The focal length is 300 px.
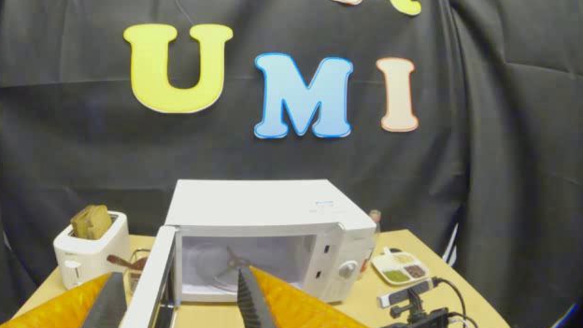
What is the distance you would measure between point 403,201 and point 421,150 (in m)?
0.248

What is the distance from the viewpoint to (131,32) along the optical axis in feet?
2.488

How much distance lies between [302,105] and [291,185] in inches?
13.92

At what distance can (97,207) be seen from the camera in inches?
23.66

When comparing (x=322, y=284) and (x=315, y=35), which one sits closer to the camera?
(x=322, y=284)

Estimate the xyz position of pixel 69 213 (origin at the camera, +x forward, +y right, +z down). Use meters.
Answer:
(0.779, -0.717, 0.207)

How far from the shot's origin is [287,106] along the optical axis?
1005mm

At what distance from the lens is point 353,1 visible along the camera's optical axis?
1012 millimetres

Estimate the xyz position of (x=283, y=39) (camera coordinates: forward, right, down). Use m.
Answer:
(0.957, -0.001, -0.479)

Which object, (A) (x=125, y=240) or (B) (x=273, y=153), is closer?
(A) (x=125, y=240)

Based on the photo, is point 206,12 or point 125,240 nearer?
point 125,240

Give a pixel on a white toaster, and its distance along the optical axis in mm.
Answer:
(89, 248), 499 mm

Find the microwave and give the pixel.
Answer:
(271, 238)

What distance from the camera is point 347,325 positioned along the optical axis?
0.324ft

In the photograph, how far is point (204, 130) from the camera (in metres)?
0.921

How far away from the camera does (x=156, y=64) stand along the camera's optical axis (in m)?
0.814

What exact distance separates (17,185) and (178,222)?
69.3 cm

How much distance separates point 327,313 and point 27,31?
1.131 meters

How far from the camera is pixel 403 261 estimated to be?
88.4 cm
